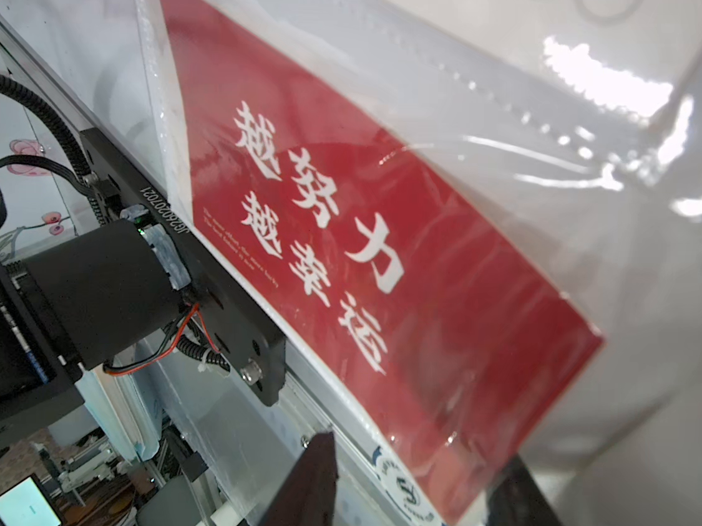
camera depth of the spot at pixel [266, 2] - 0.09 meters
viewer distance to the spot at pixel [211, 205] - 0.15 meters
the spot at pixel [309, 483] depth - 0.08 meters
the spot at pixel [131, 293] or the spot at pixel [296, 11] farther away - the spot at pixel [131, 293]
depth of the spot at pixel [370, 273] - 0.10 meters
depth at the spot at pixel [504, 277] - 0.07 meters
